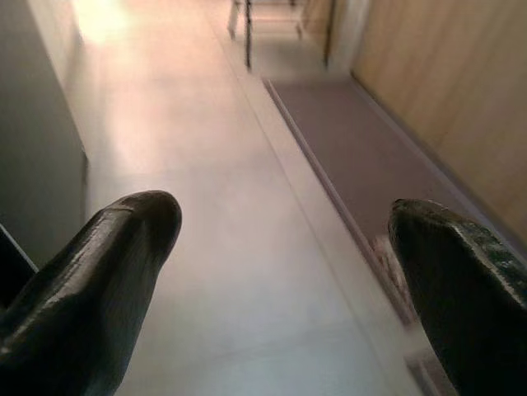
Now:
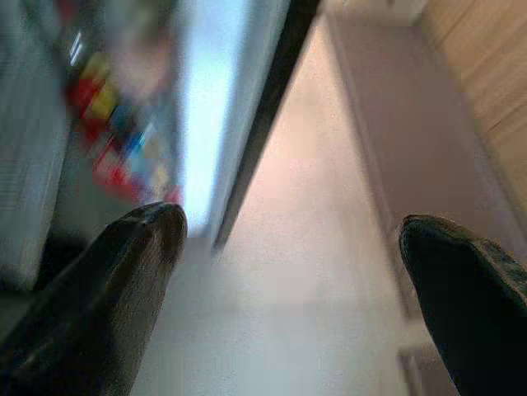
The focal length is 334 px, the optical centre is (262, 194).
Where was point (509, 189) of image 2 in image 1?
[473, 191]
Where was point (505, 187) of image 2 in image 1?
[470, 191]
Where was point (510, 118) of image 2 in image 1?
[452, 132]
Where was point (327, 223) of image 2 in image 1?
[309, 253]
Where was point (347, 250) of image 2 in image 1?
[333, 274]
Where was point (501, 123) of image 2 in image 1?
[447, 138]
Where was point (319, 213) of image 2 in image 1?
[300, 246]
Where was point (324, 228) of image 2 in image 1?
[307, 258]
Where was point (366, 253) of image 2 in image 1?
[351, 273]
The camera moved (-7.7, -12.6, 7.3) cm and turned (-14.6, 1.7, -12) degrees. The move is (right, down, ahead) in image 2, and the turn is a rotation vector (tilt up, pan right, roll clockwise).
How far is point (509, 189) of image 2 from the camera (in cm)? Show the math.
Match in image 1: (473, 191)
Lens distortion: small
Without the rotation = (473, 191) rotated by (14.6, -1.7, 12) degrees = (468, 149)
Shift in x = 468 - 509 = -41 px
Pixels from centre = 468 - 262 = 206 px
Depth = (focal length * move right - pixels from centre * move ahead) / shift = (334 * (-7.7) - 206 * 7.3) / (-41) = (-2571.8 - 1503.8) / (-41) = -4075.6 / (-41) = 99.4 cm
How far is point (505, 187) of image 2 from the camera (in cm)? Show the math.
Match in image 1: (470, 191)
Lens distortion: small
Without the rotation = (470, 191) rotated by (14.6, -1.7, 12) degrees = (465, 149)
Shift in x = 465 - 505 = -40 px
Pixels from centre = 465 - 262 = 203 px
Depth = (focal length * move right - pixels from centre * move ahead) / shift = (334 * (-7.7) - 203 * 7.3) / (-40) = (-2571.8 - 1481.9) / (-40) = -4053.7 / (-40) = 101.3 cm
